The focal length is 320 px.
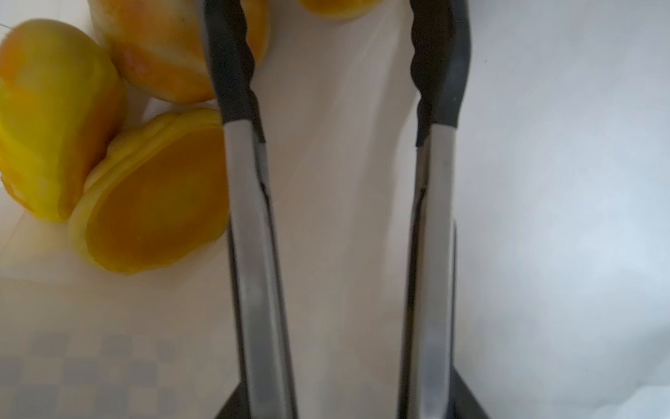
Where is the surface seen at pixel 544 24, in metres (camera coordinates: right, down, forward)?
(0.083, -0.068, 0.120)

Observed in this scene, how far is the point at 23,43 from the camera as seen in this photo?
0.488 ft

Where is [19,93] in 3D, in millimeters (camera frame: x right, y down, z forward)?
(-144, -50, 149)

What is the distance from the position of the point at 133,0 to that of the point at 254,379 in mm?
156

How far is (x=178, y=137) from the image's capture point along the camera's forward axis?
6.48 inches

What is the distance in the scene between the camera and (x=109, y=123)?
0.560 ft

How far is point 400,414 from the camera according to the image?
3.02 inches

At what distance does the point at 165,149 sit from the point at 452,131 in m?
0.146

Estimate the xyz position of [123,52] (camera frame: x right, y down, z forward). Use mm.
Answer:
(-102, -71, 155)

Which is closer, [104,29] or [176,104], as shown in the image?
[104,29]

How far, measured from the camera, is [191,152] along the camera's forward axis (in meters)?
0.169

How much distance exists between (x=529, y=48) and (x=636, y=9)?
3.4 cm

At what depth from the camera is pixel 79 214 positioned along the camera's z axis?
168 mm

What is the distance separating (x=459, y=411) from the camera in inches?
2.87

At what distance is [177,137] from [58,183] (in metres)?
0.062

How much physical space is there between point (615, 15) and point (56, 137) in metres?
0.242

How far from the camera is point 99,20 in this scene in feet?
0.501

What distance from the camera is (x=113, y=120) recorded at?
172 millimetres

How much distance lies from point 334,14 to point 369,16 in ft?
0.072
